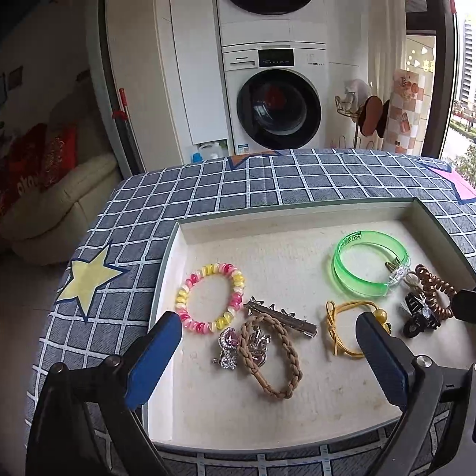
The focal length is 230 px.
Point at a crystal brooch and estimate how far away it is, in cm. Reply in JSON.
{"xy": [227, 346], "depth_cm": 15.5}
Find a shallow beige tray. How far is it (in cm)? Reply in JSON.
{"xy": [276, 234], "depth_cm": 24.7}
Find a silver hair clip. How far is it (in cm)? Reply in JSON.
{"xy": [280, 318], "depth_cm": 17.1}
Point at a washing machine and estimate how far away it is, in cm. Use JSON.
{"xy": [276, 102], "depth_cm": 104.3}
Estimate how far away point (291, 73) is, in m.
0.90
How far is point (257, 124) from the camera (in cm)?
117.0
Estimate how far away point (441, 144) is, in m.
0.85
